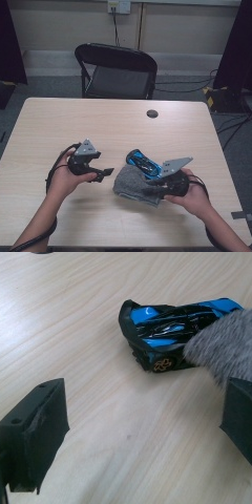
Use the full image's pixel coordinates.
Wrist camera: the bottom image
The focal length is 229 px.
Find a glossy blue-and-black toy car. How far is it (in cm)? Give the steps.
Pixel: (168, 333)
Endpoints: (180, 307), (181, 369)
Apparent size = sqrt((181 - 180)^2 + (369 - 307)^2) = 62 px
Actual size ≈ 5.8 cm
Distance from the camera = focal length * actual size / apparent size = 229 * 5.8 / 62 = 21.4 cm
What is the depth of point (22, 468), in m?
0.07
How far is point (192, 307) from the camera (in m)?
0.22
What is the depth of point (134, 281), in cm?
29.6
